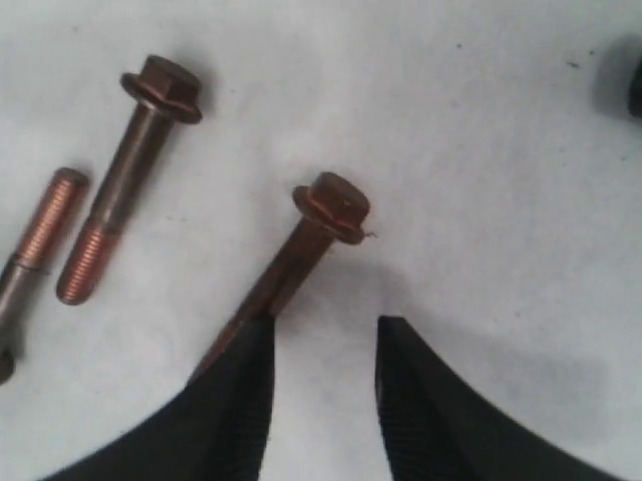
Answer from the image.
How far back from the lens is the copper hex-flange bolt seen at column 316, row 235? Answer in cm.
12.4 centimeters.
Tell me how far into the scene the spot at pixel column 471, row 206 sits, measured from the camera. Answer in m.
0.126 meters.
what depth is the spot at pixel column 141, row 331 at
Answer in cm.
15.0 centimeters.
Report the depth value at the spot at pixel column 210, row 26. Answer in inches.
5.2 inches.
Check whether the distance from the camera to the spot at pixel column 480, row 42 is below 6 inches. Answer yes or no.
Yes.
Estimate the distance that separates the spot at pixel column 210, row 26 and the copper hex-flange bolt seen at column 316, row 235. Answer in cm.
6.2 centimeters.
